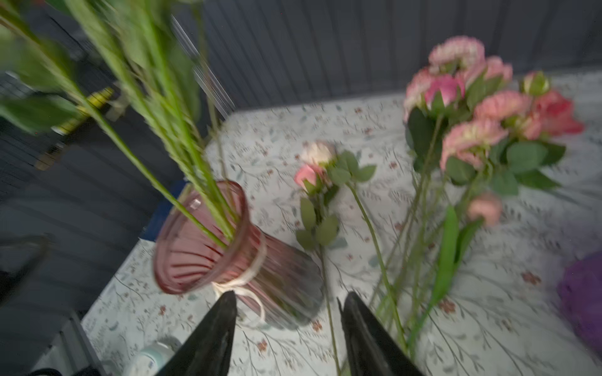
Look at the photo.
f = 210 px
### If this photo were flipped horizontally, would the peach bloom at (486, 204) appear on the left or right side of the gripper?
Left

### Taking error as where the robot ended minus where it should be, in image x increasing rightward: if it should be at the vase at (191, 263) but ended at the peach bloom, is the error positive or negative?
Positive

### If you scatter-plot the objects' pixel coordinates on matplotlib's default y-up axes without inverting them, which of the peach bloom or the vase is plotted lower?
The peach bloom

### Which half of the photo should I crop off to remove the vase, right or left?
Left

